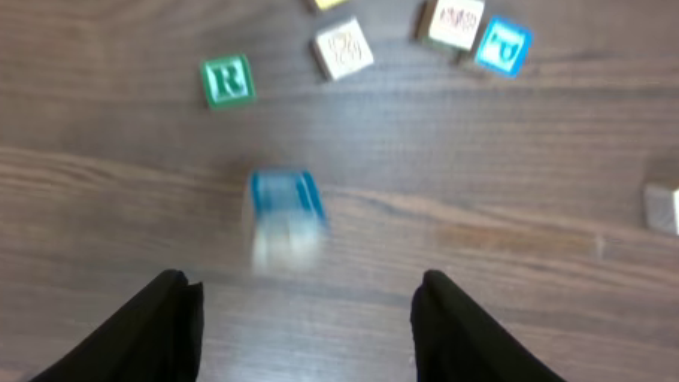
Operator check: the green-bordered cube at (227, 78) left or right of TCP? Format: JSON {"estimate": "left"}
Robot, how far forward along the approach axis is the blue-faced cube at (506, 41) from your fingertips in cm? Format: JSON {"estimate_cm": 23.4}
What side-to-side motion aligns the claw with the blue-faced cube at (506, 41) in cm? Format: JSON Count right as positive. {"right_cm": 14.0}
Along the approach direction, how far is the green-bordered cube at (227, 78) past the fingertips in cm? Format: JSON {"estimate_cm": 22.1}
